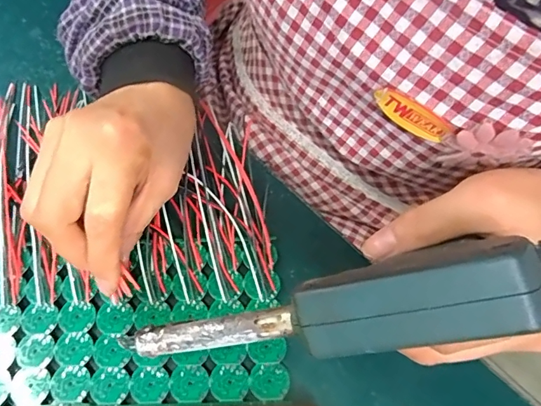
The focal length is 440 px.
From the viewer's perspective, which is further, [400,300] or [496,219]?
[496,219]

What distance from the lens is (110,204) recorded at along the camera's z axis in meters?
0.212

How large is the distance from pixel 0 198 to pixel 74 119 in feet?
0.344

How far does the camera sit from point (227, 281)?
270 mm

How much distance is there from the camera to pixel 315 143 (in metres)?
0.351

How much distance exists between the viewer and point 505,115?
0.218 m

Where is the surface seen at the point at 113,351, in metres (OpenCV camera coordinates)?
(-0.090, 0.085, 0.244)

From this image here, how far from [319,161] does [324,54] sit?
0.123m

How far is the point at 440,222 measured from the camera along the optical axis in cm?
21.5

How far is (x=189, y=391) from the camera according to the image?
0.788ft

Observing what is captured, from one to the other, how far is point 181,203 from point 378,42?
0.145 m

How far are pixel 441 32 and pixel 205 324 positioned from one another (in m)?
0.167

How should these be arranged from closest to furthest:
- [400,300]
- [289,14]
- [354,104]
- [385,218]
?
[400,300] → [289,14] → [354,104] → [385,218]

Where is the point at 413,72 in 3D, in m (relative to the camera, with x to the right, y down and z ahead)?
(0.067, -0.062, 0.221)

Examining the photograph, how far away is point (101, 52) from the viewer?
26.7cm

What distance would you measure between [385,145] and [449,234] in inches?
2.99

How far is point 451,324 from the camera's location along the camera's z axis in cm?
15.8

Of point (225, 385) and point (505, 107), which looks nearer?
point (505, 107)

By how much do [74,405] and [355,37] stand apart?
24.1 cm

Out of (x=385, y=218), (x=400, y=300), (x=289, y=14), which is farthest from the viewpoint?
(x=385, y=218)

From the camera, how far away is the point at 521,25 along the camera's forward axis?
0.191 m

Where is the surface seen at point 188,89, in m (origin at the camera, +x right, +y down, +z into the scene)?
(-0.053, -0.072, 0.277)

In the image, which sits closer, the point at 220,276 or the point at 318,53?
the point at 318,53
